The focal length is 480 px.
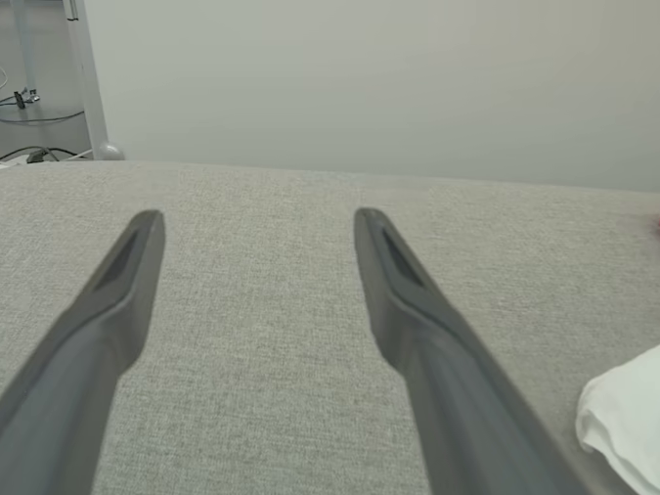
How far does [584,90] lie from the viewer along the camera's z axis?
579 millimetres

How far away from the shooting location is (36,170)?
0.382 metres

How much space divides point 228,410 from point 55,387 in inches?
6.28

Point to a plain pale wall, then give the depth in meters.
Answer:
[445, 4], 0.519 meters

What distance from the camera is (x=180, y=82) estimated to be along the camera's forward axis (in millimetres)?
582

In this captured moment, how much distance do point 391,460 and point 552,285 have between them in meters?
0.152

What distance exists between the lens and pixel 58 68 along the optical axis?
1.613 meters

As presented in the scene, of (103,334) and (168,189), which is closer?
(103,334)

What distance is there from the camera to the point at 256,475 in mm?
192

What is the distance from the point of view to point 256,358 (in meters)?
0.233

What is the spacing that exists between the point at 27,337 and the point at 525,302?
10.43 inches

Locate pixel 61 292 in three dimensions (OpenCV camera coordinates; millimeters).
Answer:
(-153, 27, 255)

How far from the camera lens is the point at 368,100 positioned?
591 millimetres

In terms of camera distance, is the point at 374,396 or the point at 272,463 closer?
the point at 272,463

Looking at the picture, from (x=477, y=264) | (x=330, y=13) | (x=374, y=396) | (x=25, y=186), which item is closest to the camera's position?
(x=374, y=396)

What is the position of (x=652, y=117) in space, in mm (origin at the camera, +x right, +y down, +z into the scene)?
(367, -151, 598)

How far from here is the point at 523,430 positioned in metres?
0.066

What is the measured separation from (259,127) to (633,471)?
1.701ft
